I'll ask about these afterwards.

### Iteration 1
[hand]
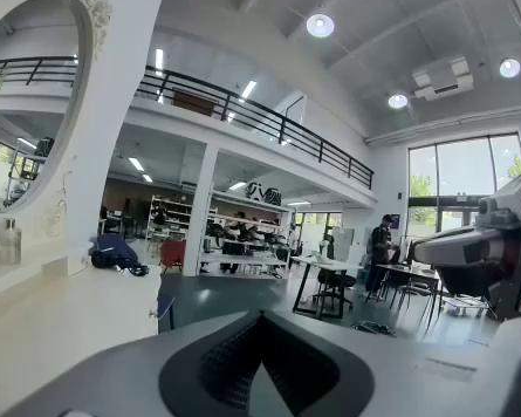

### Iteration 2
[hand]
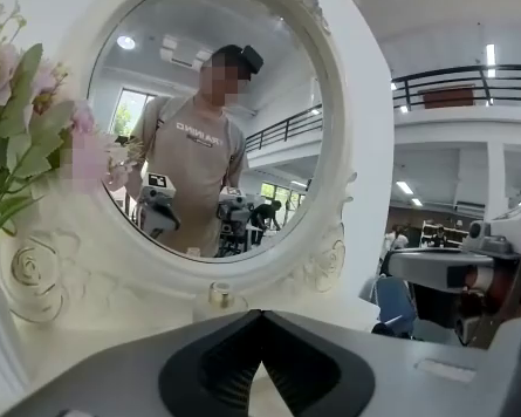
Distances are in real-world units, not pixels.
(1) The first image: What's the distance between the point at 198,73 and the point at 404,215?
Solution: roughly 700 centimeters
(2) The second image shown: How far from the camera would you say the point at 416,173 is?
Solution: Roughly 315 centimeters from the viewpoint.
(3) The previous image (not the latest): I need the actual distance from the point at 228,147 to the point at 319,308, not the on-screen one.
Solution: I'd say 300 centimeters.
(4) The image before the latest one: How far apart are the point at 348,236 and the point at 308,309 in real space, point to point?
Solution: Somewhere around 404 centimeters.
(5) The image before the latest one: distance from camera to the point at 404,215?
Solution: About 447 centimeters from the camera.
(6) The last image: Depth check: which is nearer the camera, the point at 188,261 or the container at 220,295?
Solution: The container at 220,295 is the nearer one.
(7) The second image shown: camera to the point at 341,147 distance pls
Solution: Maybe 37 centimeters.
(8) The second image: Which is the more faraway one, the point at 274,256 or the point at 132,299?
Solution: The point at 274,256 is the more distant one.
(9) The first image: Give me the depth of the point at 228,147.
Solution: It's about 307 centimeters away.
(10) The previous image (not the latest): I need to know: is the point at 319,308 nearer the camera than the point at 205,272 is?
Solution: yes
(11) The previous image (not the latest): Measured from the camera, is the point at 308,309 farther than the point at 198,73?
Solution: no
